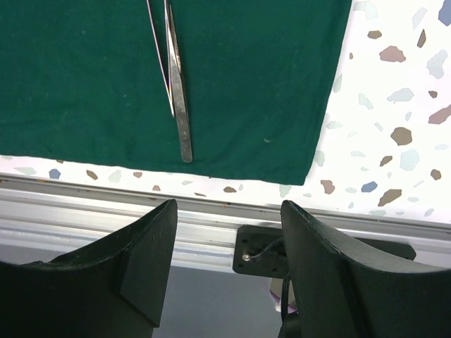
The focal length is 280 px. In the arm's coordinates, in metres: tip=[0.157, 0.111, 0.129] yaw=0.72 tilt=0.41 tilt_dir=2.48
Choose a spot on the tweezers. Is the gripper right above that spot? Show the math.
Tweezers: at (174, 84)
Where the gripper would land: (240, 135)
Offset right in the image ≈ -0.056 m
Offset up in the image ≈ 0.044 m
Image right, in the arm's axes = (cos(yaw), sin(yaw)) = (cos(0.72), sin(0.72)) = (0.752, 0.659)
Image up, in the arm's axes = (-sin(yaw), cos(yaw)) = (-0.659, 0.752)
Move = offset right × image right + offset up × image up = -0.056 × (0.752, 0.659) + 0.044 × (-0.659, 0.752) = (-0.071, -0.004) m
Target = tip + move = (0.157, 0.111) + (-0.071, -0.004) = (0.086, 0.107) m
Distance to move = √((-0.071)² + (-0.004)²) = 0.071 m
Lined up (within 0.02 m)? 0.071 ≥ 0.02, so no
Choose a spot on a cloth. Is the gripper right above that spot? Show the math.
Cloth: at (83, 98)
Where the gripper would land: (240, 135)
Offset right in the image ≈ -0.141 m
Offset up in the image ≈ 0.032 m
Image right, in the arm's axes = (cos(yaw), sin(yaw)) = (cos(0.72), sin(0.72)) = (0.752, 0.659)
Image up, in the arm's axes = (-sin(yaw), cos(yaw)) = (-0.659, 0.752)
Move = offset right × image right + offset up × image up = -0.141 × (0.752, 0.659) + 0.032 × (-0.659, 0.752) = (-0.127, -0.069) m
Target = tip + move = (0.157, 0.111) + (-0.127, -0.069) = (0.030, 0.042) m
Distance to move = √((-0.127)² + (-0.069)²) = 0.145 m
Lined up (within 0.02 m)? 0.145 ≥ 0.02, so no
